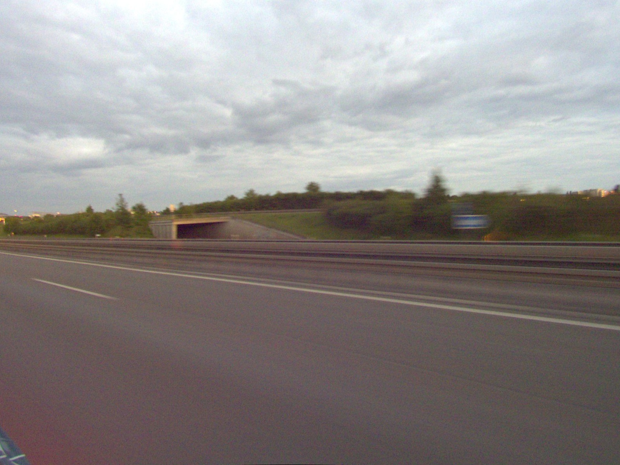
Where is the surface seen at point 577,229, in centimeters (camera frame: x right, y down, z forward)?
(2661, -23, 3986)

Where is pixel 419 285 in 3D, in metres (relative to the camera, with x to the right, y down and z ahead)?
(2.95, 1.40, 10.60)

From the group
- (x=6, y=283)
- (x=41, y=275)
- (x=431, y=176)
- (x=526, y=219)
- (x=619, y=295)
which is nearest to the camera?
(x=619, y=295)

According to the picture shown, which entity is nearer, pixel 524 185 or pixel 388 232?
pixel 524 185

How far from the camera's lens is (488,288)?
10080 millimetres

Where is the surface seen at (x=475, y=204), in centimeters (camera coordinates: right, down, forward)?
(2040, -340, 4867)

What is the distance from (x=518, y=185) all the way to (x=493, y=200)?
306 centimetres

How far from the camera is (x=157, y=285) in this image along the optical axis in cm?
1158

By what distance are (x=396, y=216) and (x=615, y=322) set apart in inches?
1926

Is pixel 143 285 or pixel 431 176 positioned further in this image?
pixel 431 176

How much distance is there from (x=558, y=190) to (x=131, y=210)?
72.3 m

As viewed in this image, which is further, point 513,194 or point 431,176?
point 431,176

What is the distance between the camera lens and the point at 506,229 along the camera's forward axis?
44.1 m

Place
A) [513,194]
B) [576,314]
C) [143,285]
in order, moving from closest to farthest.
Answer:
[576,314]
[143,285]
[513,194]

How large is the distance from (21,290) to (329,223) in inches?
2411

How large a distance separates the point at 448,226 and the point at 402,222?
257 inches

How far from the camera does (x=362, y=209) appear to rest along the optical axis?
6339 centimetres

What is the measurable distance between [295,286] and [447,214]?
4381 centimetres

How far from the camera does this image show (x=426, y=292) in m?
9.61

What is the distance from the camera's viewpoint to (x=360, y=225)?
63464mm

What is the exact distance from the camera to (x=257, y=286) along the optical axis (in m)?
11.2

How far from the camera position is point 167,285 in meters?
11.4

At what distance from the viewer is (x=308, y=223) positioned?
240 ft
